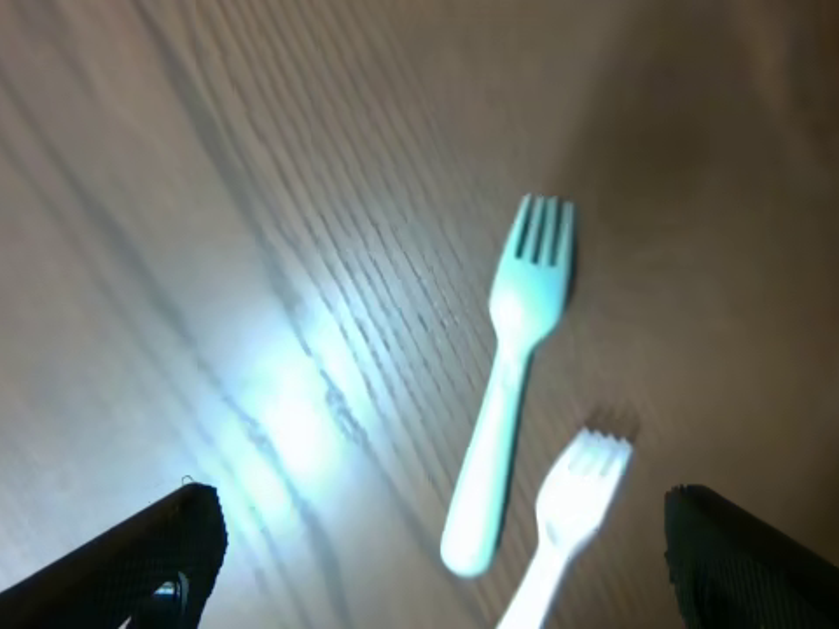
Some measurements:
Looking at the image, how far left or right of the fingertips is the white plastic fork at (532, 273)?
Right: 3.6 cm
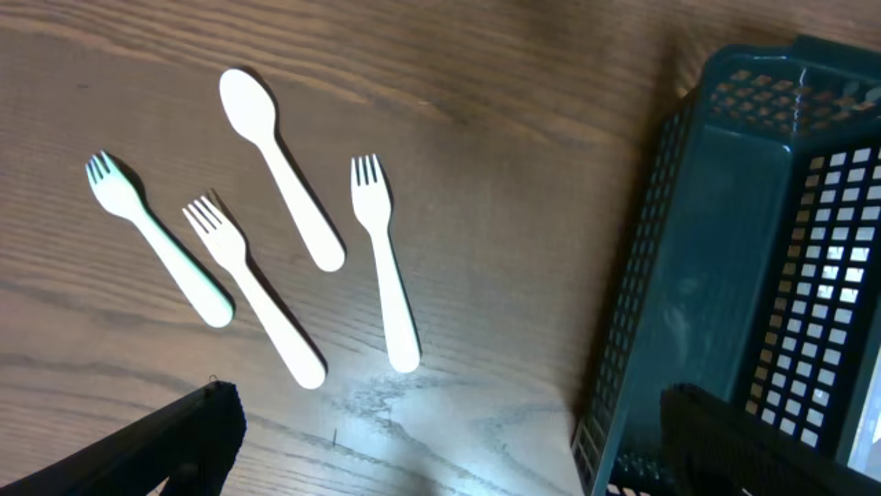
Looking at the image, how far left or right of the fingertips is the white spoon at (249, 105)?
Left: 14.1 cm
